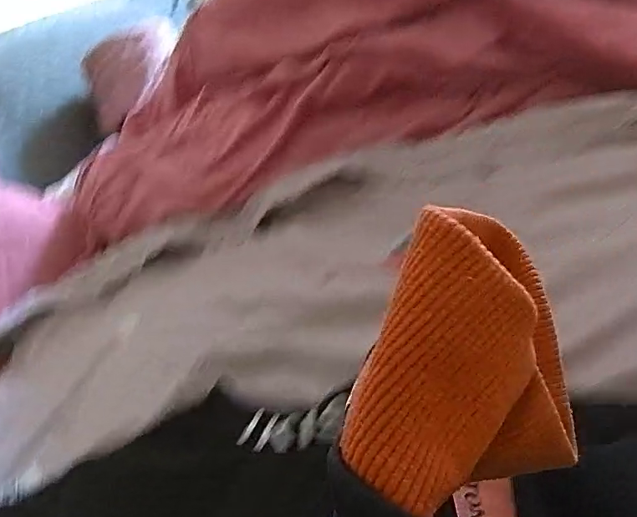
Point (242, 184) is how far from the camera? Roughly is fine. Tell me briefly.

Close to 0.57 meters.

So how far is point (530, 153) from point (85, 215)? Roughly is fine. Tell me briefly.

Best guess: 0.68 meters.

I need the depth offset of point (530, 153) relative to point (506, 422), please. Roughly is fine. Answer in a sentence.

It's 0.33 meters deeper.

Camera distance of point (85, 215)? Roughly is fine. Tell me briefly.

About 0.80 meters from the camera.

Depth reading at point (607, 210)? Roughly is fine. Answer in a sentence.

The depth is 0.32 meters.

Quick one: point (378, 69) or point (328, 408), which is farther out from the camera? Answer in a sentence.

That's point (378, 69).

